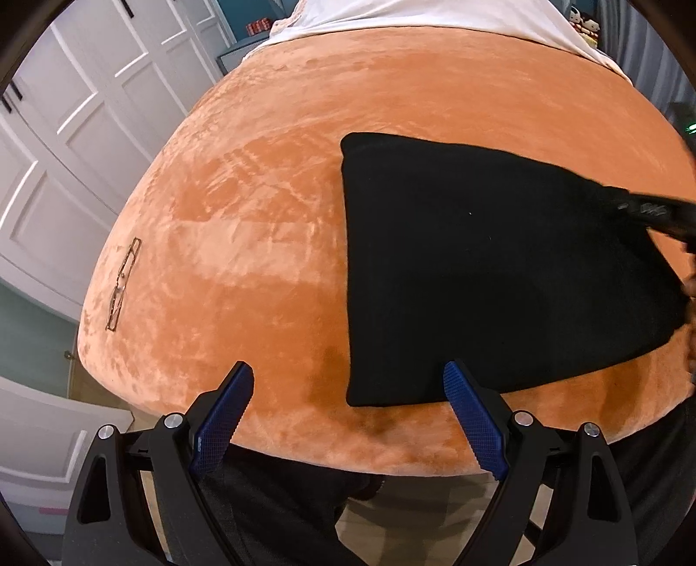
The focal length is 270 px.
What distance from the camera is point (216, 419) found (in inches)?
3.01

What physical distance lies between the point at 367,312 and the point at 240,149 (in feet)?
1.10

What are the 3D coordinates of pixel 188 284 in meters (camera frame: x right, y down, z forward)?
(-0.170, -0.008, 0.246)

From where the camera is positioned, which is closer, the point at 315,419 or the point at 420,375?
the point at 420,375

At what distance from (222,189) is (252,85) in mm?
418

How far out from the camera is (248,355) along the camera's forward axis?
0.670 ft

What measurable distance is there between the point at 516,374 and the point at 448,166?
0.559 ft

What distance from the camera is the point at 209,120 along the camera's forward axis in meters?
0.43

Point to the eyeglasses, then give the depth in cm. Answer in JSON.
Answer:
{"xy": [123, 283], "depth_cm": 27.5}

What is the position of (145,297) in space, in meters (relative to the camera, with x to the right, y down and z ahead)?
(-0.245, 0.005, 0.254)

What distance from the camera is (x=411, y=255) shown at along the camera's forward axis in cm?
18.4

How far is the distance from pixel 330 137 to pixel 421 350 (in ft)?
0.94

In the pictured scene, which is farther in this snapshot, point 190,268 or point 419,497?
point 419,497

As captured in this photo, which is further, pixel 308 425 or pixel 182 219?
pixel 182 219

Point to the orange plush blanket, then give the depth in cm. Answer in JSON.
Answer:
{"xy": [261, 217], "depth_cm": 26.7}

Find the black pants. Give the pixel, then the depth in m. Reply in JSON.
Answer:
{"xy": [479, 270], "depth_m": 0.174}

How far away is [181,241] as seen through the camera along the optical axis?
279 mm

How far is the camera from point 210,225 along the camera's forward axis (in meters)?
0.28

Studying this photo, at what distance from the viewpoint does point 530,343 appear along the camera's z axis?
0.15 m

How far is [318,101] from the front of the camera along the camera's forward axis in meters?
0.36
